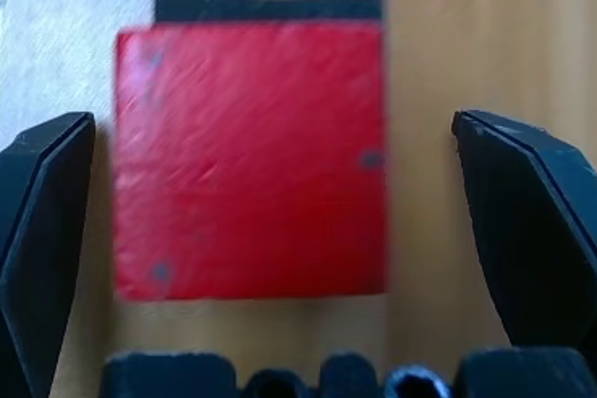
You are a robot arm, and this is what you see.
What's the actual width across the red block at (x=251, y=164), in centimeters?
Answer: roughly 3.9 centimeters
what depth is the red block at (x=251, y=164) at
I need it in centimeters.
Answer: Estimated at 9.3 centimeters.
